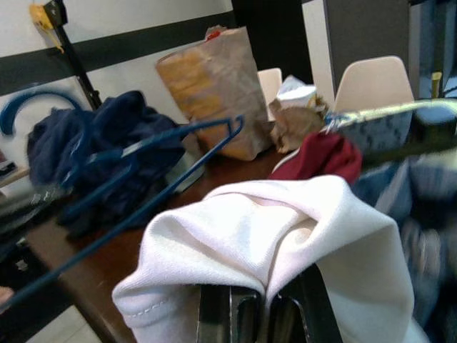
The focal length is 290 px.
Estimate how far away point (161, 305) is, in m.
0.076
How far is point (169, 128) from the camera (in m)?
0.661
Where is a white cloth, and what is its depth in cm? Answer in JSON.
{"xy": [279, 240], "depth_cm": 7.5}
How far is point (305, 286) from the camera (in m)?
0.069
